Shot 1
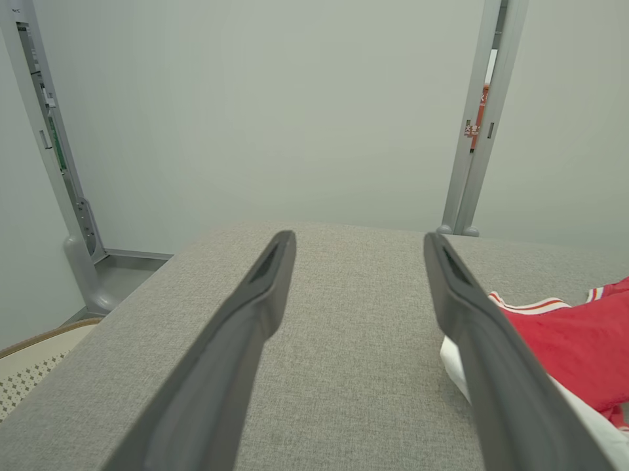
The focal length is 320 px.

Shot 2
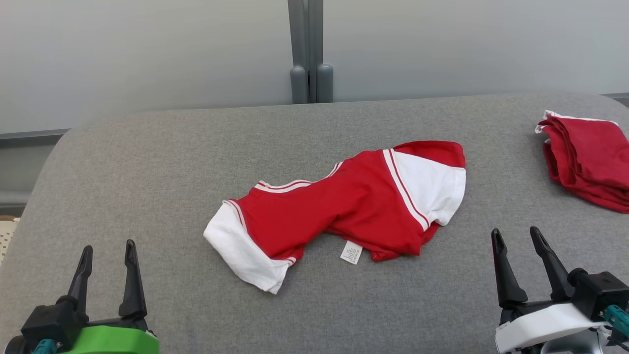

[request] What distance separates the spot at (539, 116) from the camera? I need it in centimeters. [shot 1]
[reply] 63.2 centimetres.
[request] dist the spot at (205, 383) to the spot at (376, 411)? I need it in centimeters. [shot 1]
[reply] 20.7 centimetres.
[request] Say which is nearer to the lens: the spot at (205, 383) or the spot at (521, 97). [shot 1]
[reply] The spot at (205, 383).
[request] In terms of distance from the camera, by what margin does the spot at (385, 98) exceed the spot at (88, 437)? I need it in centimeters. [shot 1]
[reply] 44.6 centimetres.
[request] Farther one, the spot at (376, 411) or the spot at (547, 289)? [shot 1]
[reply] The spot at (547, 289).
